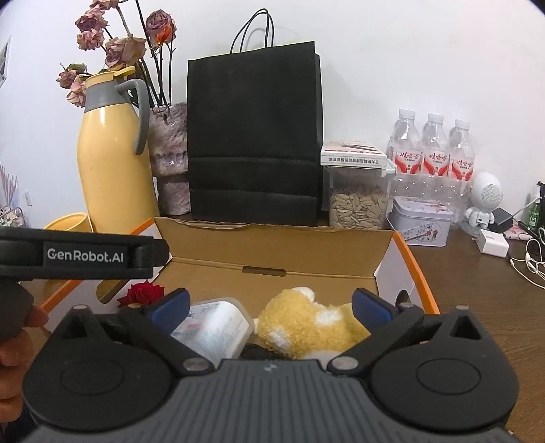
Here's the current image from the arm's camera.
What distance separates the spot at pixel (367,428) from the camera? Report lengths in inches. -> Approximately 1.3 inches.
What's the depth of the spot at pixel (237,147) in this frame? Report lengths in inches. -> Somewhere near 17.1 inches.
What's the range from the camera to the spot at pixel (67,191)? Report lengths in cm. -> Looks like 80.4 centimetres.
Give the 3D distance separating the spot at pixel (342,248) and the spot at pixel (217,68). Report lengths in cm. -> About 37.5 centimetres, straight-line.
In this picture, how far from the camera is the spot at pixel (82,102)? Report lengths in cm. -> Somewhere near 35.4 centimetres.
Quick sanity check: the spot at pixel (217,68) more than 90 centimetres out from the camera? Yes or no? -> no
